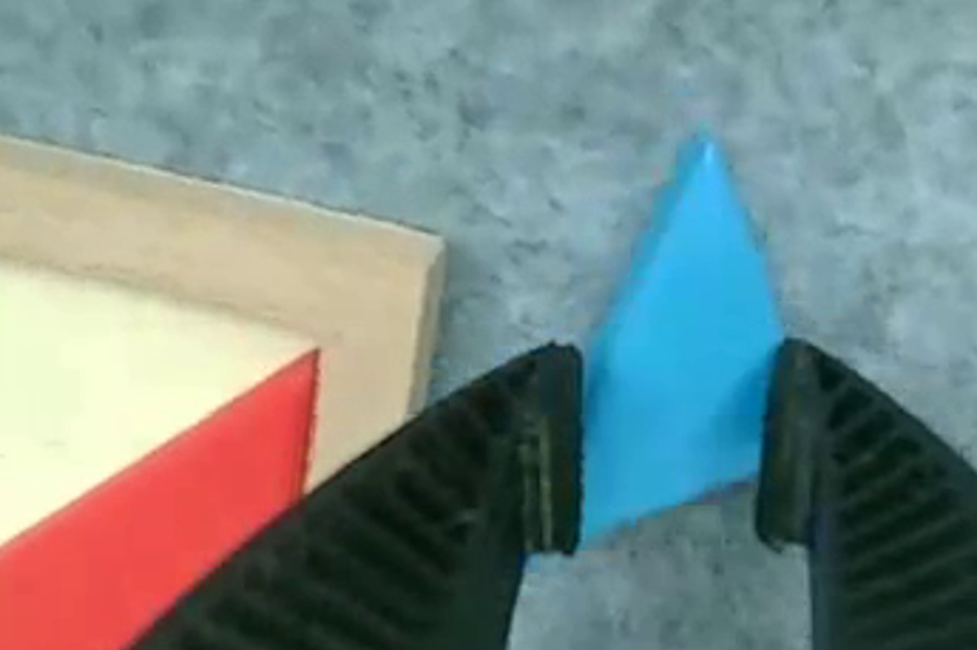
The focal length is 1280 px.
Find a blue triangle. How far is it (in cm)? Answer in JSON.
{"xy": [685, 285], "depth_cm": 12.0}
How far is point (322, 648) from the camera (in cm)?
8.5
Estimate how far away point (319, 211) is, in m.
0.128
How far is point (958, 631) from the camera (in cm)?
8.8
